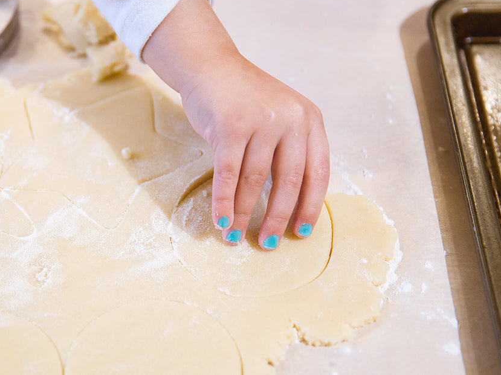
What's the distance from my viewpoint to the round cookie shape at (248, 253)? Use a full sentence.

The round cookie shape at (248, 253) has a depth from the camera of 27.4 cm.

Guess how far the spot at (387, 181) is from the lens. Use a full sentence.

Relative to the camera, the spot at (387, 181) sits at a depth of 30.9 cm.

70 cm: is the spot at (108, 153) farther than that from the camera? Reply YES or NO.

NO

The spot at (486, 231) closer than 20 cm to the lens? Reply YES or NO.

NO

Give me the depth of the spot at (462, 134). Use a full sentence.

From where the picture was taken, the spot at (462, 134) is about 30.5 cm away.

How long would a straight line from the spot at (108, 153) to the spot at (486, 231) be? Use a full sentence.

The vector from the spot at (108, 153) to the spot at (486, 231) has a length of 17.3 cm.

